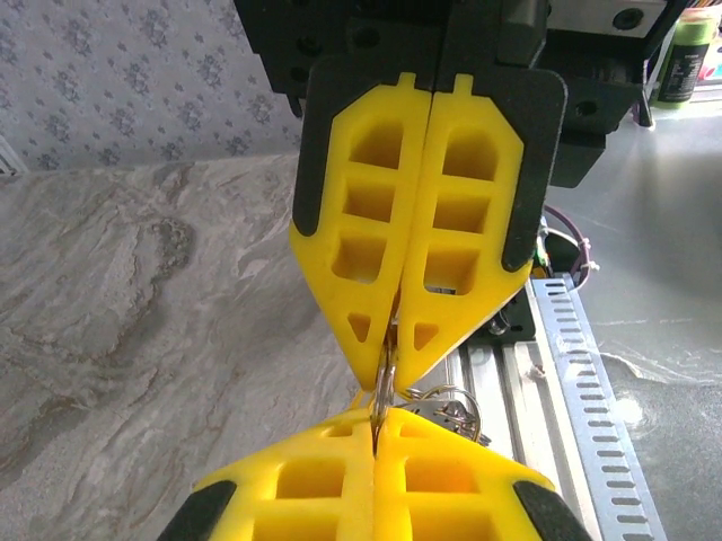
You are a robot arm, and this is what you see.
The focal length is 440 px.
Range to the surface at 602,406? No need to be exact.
348 millimeters
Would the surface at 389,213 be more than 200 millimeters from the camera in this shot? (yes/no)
no
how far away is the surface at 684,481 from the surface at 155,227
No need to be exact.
591 millimeters
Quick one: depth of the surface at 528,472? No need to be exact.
66 millimeters
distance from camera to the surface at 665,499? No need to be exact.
300 millimeters
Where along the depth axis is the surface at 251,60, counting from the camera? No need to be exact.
634 millimeters
